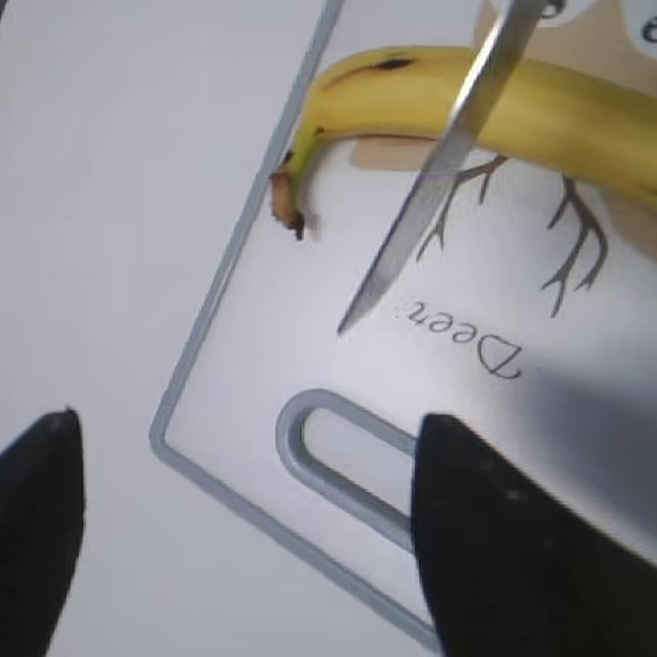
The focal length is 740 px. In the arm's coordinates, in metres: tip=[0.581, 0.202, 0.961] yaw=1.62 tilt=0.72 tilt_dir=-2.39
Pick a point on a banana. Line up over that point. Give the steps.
Banana: at (609, 135)
Spot straight below the gripper: (484, 431)
Error right in the picture ≈ 0.050 m
Error up in the picture ≈ 0.098 m
Picture right, in the arm's axes = (cos(yaw), sin(yaw)) = (cos(1.62), sin(1.62)) = (-0.049, 0.999)
Picture up, in the arm's axes = (-sin(yaw), cos(yaw)) = (-0.999, -0.049)
Move = error right × picture right + error up × picture up = 0.050 × (-0.049, 0.999) + 0.098 × (-0.999, -0.049) = (-0.100, 0.045) m
Goal = tip + move = (0.581, 0.202) + (-0.100, 0.045) = (0.481, 0.247) m
Length of the move = √((-0.100)² + 0.045²) = 0.110 m
Lined up already (within 0.02 m)? 0.110 ≥ 0.02, so no
